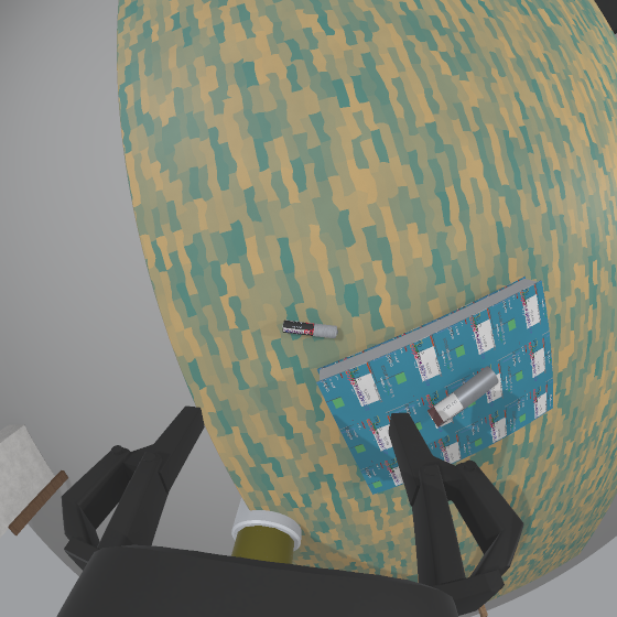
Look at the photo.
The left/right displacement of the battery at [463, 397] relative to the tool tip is 13.0cm right.
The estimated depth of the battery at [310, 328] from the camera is 23.9cm.
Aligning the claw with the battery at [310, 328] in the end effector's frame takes 0.3cm right and 0.5cm up.
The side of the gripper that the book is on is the right.
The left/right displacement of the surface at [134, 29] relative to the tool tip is 19.1cm left.
